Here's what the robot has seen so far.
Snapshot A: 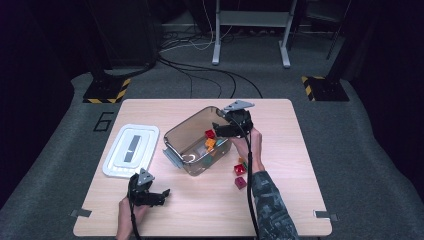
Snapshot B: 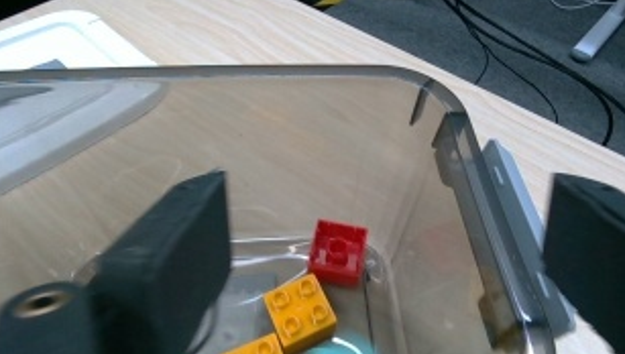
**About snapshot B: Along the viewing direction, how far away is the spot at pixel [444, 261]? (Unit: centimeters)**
19.5 centimeters

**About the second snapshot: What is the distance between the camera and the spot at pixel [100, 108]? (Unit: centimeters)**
21.6 centimeters

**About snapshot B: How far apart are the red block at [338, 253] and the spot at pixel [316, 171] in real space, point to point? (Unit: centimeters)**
5.3 centimeters

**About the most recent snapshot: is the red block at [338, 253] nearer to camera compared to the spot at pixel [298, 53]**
Yes

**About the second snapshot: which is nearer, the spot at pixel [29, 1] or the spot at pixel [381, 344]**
The spot at pixel [381, 344]

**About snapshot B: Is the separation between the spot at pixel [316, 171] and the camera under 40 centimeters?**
Yes

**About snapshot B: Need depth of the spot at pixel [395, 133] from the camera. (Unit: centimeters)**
22.4 centimeters

